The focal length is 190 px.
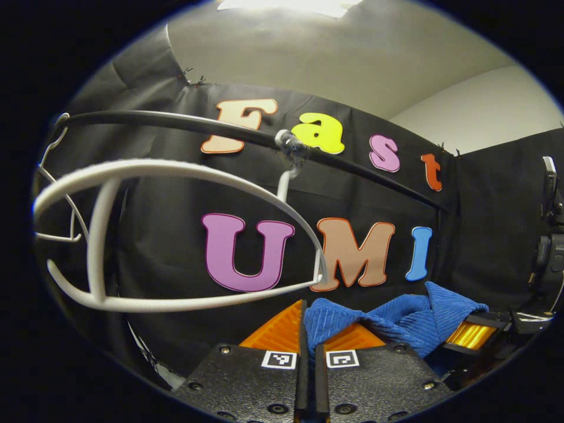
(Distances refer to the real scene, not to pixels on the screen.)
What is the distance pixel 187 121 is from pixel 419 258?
884mm

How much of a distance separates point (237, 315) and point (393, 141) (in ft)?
3.460

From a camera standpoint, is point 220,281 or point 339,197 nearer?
point 220,281

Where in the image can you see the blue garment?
(405,320)

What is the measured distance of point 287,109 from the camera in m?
0.675

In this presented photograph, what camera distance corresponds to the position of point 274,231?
575 mm

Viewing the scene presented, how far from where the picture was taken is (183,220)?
54.2 centimetres

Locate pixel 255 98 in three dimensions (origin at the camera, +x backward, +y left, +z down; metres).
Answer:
(-0.671, 0.136, -0.546)

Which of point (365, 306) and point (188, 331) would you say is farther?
point (365, 306)

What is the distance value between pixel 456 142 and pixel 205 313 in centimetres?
171.8

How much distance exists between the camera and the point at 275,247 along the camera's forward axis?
0.570 metres

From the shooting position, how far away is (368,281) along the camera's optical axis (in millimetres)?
589

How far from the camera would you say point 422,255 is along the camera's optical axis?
62.3 centimetres

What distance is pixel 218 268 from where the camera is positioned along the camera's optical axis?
0.538 m

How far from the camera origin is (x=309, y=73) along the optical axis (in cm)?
116.7

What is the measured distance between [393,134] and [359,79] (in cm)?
97.1

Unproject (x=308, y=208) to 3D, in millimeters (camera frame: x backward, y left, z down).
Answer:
(-606, -86, -12)
